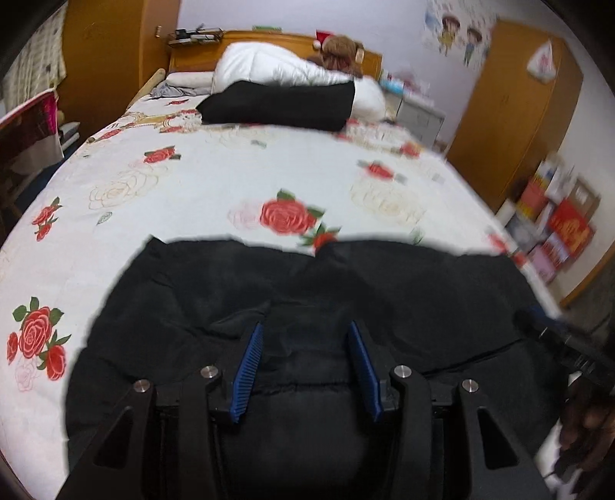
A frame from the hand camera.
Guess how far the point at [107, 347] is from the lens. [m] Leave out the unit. 0.101
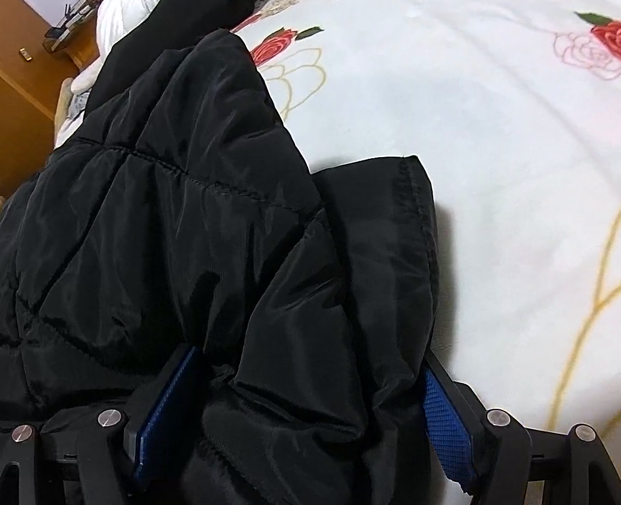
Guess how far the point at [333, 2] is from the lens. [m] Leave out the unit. 0.380
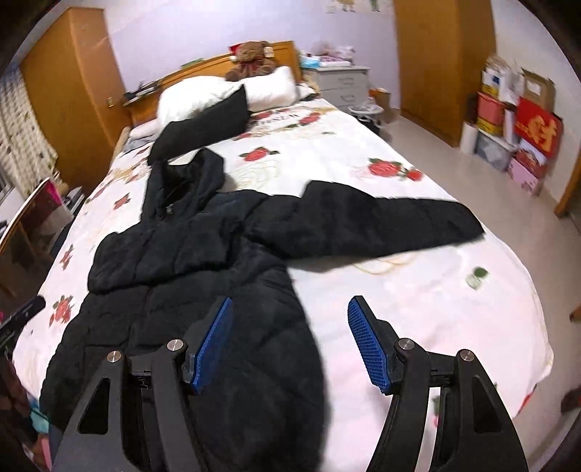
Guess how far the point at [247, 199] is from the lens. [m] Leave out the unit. 0.442
